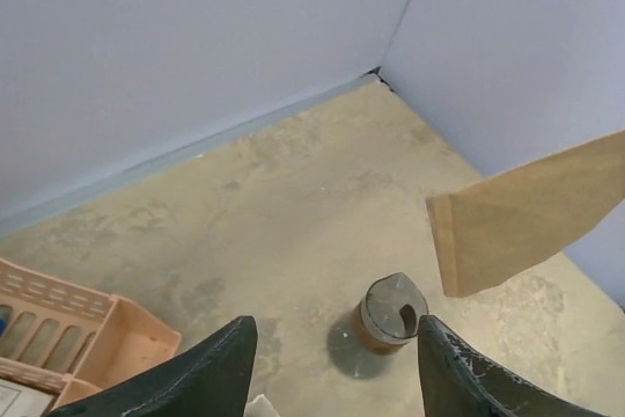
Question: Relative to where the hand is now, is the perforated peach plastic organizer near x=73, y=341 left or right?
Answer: Left, no doubt.

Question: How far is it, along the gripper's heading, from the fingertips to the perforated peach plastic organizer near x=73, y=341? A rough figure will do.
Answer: Something like 17 cm.

